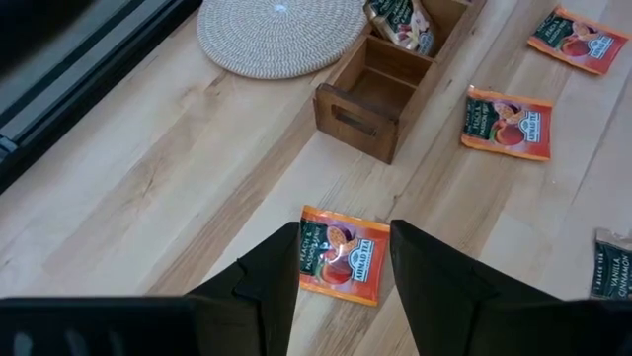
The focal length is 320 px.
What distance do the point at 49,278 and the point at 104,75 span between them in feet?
0.68

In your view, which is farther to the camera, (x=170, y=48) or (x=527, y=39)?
(x=170, y=48)

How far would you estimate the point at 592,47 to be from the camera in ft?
1.02

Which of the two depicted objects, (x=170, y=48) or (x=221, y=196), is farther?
(x=170, y=48)

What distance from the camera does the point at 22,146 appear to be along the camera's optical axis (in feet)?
1.00

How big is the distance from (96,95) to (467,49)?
0.39 m

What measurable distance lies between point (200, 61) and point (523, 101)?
0.33m

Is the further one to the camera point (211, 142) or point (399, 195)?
point (211, 142)

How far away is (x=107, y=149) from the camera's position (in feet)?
1.04

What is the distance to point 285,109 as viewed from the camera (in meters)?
0.32

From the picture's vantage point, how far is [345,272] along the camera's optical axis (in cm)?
24.9

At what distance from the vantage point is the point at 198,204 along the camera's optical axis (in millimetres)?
287

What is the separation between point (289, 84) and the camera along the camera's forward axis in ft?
1.08

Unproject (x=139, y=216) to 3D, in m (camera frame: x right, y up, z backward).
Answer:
(-0.161, -0.032, -0.288)

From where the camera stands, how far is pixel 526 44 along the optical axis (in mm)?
325

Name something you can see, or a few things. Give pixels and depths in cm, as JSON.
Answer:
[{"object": "red tea sachet", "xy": [343, 254], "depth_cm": 25.4}]

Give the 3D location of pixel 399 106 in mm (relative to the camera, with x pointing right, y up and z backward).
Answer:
(77, 70, -300)

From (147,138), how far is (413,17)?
0.28m
